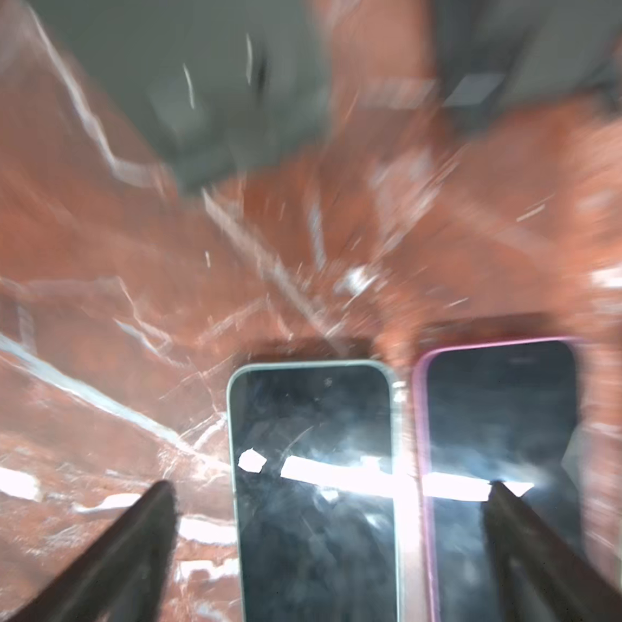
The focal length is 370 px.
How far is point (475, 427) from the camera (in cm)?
15.5
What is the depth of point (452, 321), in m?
0.159
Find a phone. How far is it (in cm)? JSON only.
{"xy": [316, 415], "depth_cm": 15.9}
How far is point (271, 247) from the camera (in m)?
0.157
